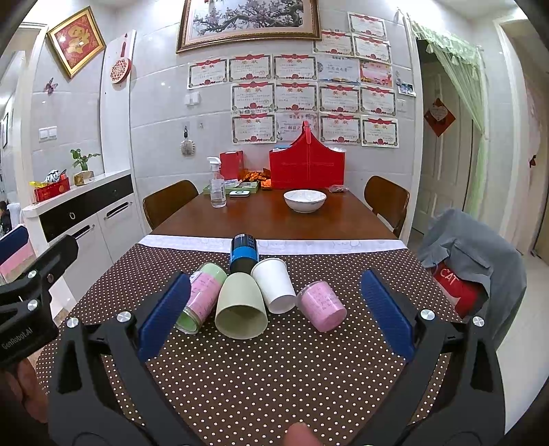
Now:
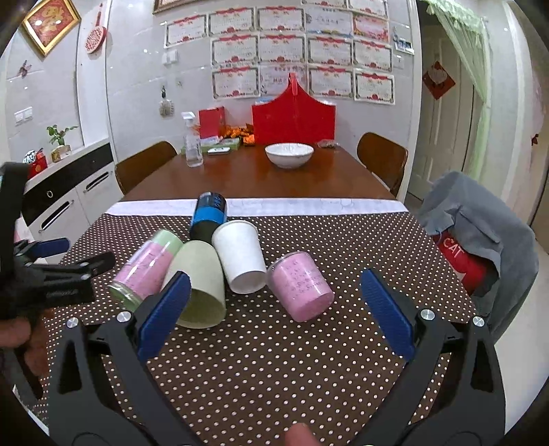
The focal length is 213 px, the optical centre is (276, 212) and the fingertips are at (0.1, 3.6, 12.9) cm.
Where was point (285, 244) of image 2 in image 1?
[307, 277]
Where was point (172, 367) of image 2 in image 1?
[219, 369]
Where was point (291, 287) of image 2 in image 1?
[316, 306]
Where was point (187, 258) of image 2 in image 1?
[233, 286]
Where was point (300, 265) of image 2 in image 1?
[322, 290]
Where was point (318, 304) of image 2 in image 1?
[335, 318]
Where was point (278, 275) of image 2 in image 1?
[306, 298]
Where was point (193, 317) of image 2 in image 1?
[238, 330]
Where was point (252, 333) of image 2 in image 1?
[285, 341]
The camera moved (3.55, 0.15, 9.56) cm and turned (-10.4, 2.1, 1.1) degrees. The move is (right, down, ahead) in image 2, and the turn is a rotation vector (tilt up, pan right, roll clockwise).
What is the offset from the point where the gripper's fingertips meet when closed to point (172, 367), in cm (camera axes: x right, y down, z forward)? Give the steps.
Same point in image 1: (219, 369)
Lens distortion: too large to triangulate
Estimated depth: about 17.3 cm
Right of the camera: about -12.0 cm
Down from the camera: about 17.9 cm
Offset = (right, down, depth) - fingertips = (-12.0, 17.9, 17.3) - (0.1, 3.6, 12.9) = (-12.1, 14.3, 4.4) cm
Is that point where the fingertips would close? no
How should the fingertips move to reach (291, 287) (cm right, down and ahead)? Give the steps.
Same point in image 1: (316, 306)
Lens distortion: too large to triangulate
Estimated depth: about 22.5 cm
Right of the camera: about 1.7 cm
Down from the camera: about 8.4 cm
Offset = (right, down, depth) - fingertips = (1.7, 8.4, 22.5) - (0.1, 3.6, 12.9) = (1.6, 4.8, 9.6) cm
Is that point where the fingertips would close? no
